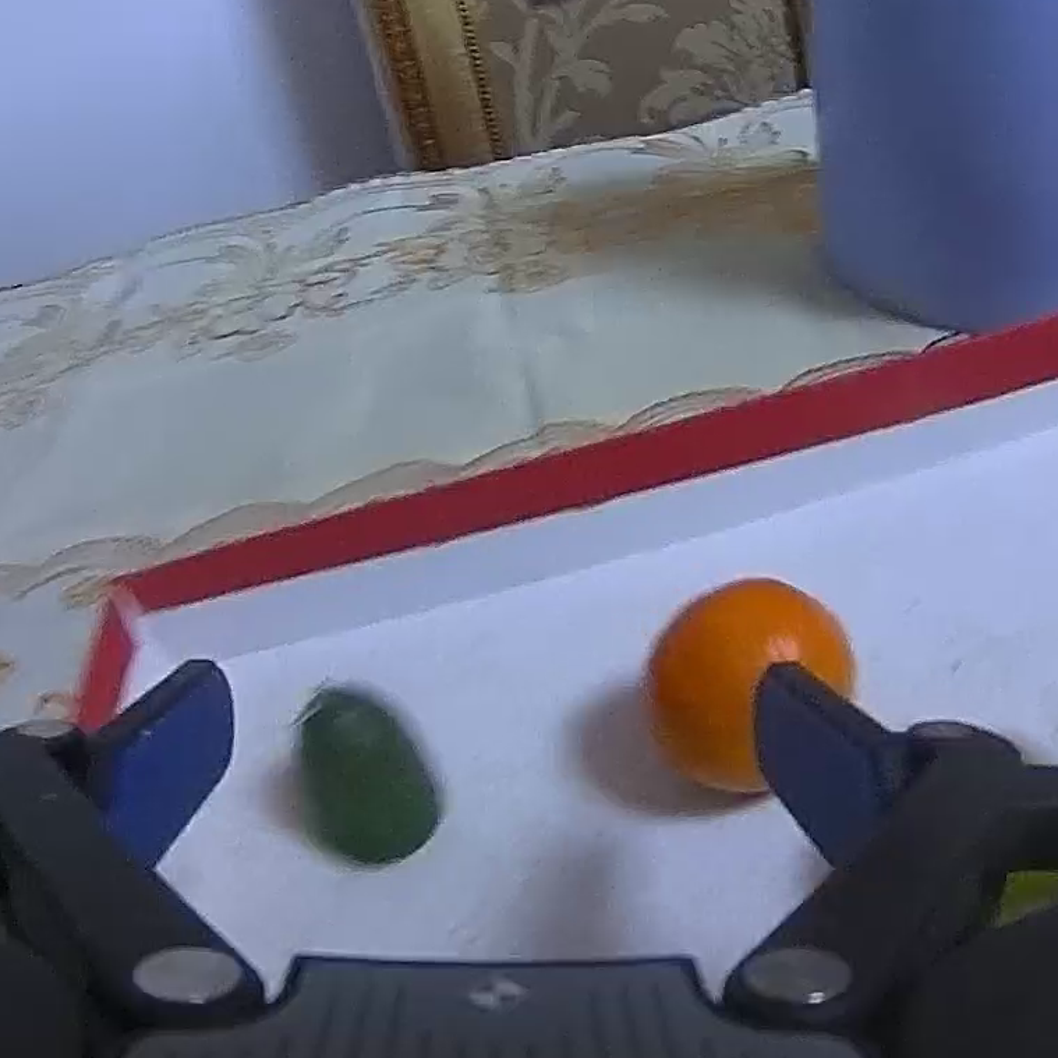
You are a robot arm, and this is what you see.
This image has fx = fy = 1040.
Is the dark green fruit at pixel 365,775 more than 4.9 centimeters in width?
no
From the camera, how far is the red-rimmed tray at pixel 664,435, in centimeters?
26.5 centimeters
